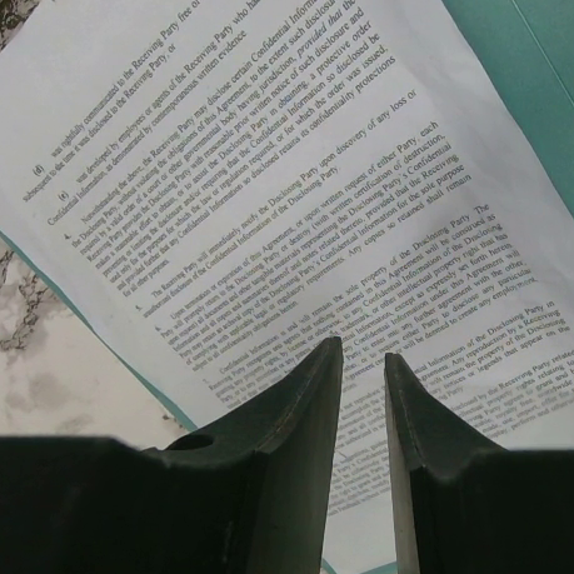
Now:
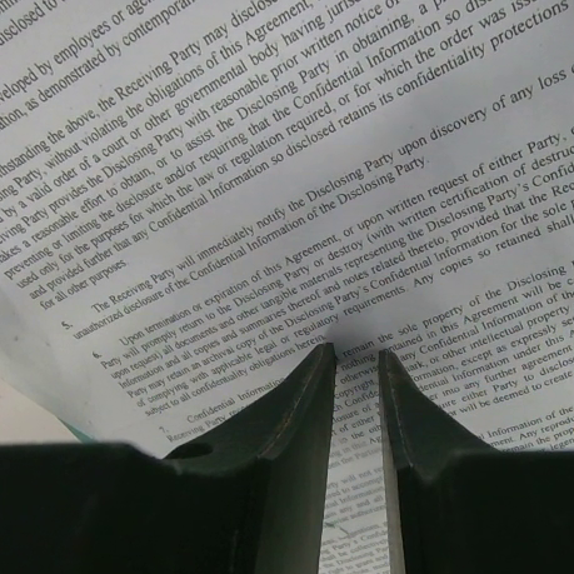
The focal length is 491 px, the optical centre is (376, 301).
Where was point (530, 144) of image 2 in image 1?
[403, 149]
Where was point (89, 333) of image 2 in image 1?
[151, 313]
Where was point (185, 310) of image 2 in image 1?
[208, 291]
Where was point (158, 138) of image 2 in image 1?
[178, 177]
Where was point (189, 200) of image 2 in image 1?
[200, 215]
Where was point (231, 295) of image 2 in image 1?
[235, 276]
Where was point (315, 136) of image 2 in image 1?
[269, 164]
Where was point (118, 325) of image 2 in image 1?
[168, 305]
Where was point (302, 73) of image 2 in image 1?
[254, 126]
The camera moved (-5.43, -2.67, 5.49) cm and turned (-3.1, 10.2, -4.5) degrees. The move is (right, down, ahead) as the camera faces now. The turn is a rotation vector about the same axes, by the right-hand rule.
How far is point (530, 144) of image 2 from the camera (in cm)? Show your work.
Same point in image 1: (403, 149)
Lens distortion: small
With the camera's turn undone = (403, 149) rotated by (3.1, -10.2, 4.5) degrees = (328, 118)
Disparity in x = 328 - 530 = -202 px
Pixels from centre = 328 - 376 = -48 px
Depth = (focal length * move right - pixels from centre * move ahead) / disparity = (491 * (-5.43) - (-48) * 5.49) / (-202) = (-2666.13 - (-263.52)) / (-202) = -2402.61 / (-202) = 11.9 cm
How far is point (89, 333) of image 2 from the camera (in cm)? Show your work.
Same point in image 1: (151, 313)
Lens distortion: small
With the camera's turn undone = (151, 313) rotated by (3.1, -10.2, 4.5) degrees = (35, 263)
Disparity in y = 263 - 333 = -70 px
Pixels from centre = 263 - 301 = -38 px
Depth = (focal length * move down - pixels from centre * move ahead) / disparity = (491 * (-2.67) - (-38) * 5.49) / (-70) = (-1310.97 - (-208.62)) / (-70) = -1102.35 / (-70) = 15.7 cm
